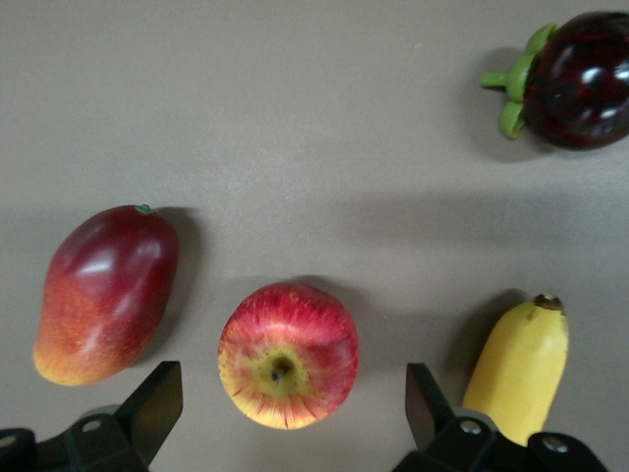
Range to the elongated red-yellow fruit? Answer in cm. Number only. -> 19.8
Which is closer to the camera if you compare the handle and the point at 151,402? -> No handle in this image
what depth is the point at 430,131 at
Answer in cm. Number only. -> 22.3
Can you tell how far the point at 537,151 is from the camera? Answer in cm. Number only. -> 21.7
